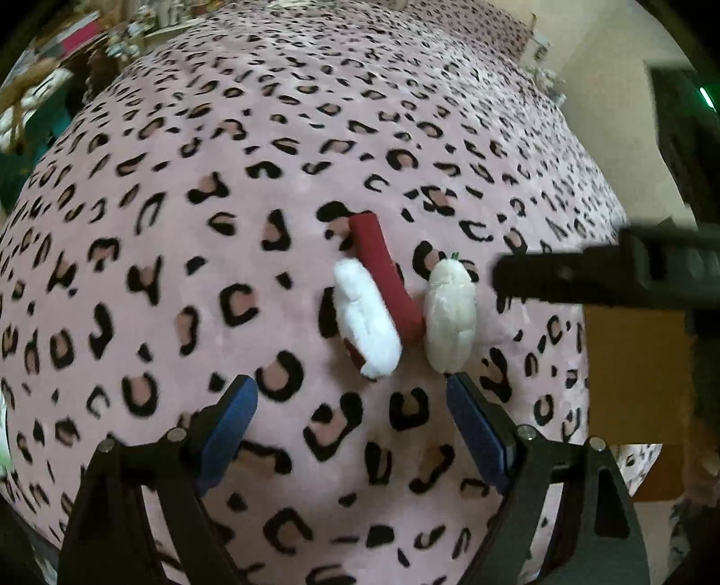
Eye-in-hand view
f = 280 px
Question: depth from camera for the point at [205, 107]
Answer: 9.5 in

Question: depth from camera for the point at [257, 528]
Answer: 5.4 in

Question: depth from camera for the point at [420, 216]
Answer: 9.7 in

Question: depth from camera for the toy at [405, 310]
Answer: 6.9 in

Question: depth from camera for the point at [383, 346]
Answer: 6.3 in

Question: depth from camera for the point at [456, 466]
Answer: 7.3 in

